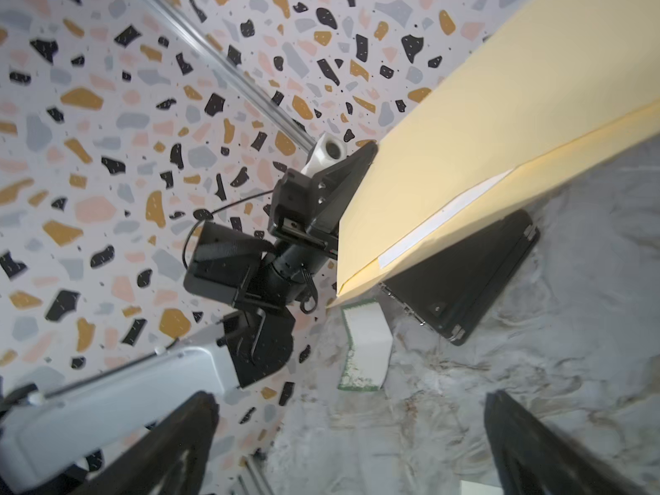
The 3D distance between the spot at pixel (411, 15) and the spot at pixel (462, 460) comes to 59.8 cm.
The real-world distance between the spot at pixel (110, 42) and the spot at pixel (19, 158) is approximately 27.6 cm.
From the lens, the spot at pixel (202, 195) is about 69.9 cm away.
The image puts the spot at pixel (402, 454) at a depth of 40.2 cm.
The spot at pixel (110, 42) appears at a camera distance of 62.0 cm.
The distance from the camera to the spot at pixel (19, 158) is 55.8 cm.
